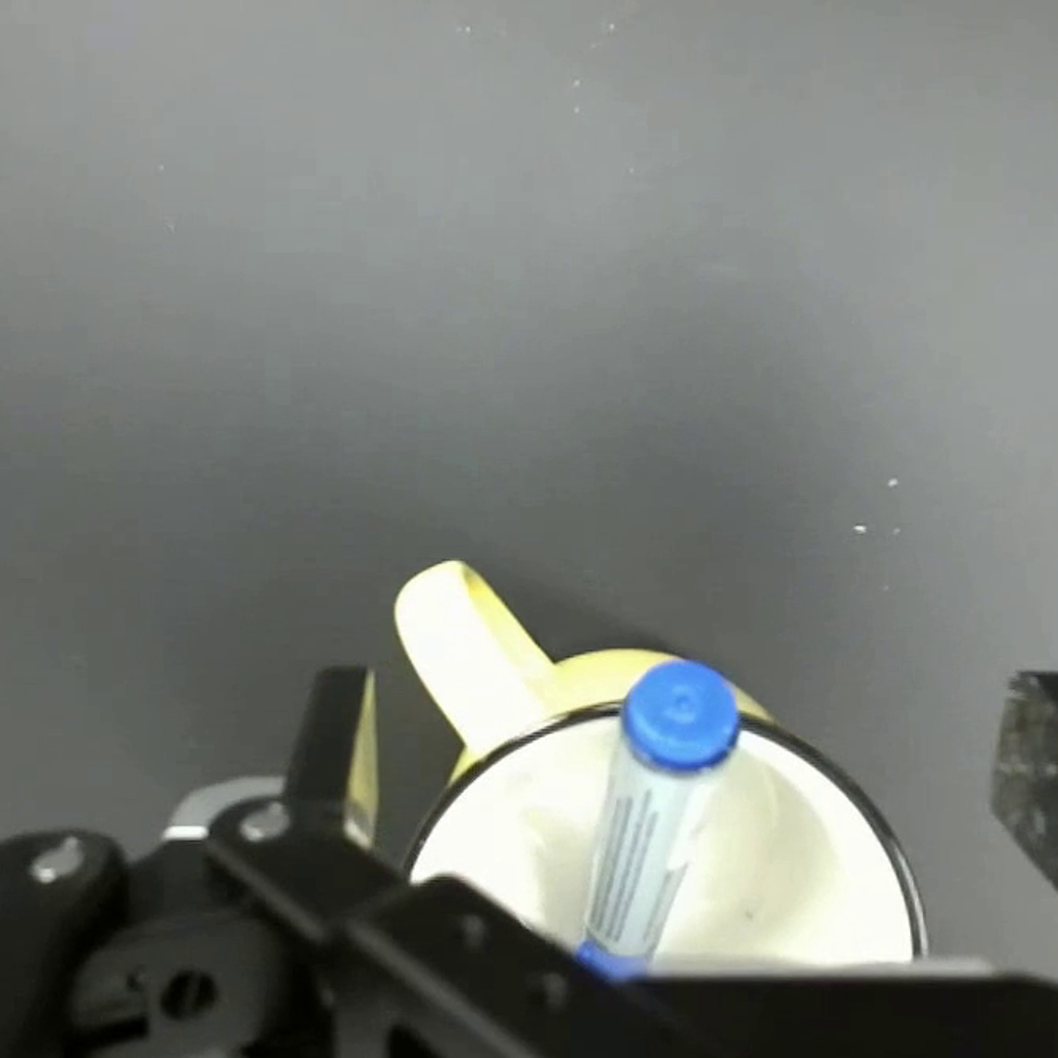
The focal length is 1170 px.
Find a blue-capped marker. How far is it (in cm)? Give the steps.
Pixel: (677, 742)
Opposite edges: (606, 803), (697, 833)
Apparent size = sqrt((697 - 606)^2 + (833 - 803)^2) = 96 px
Real size: about 1.5 cm
Depth = focal length * real size / apparent size = 1170 * 1.5 / 96 = 18.3 cm
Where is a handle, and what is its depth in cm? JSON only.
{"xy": [478, 660], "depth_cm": 21.7}
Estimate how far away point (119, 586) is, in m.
0.295
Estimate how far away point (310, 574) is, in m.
0.291
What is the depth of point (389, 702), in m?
0.293
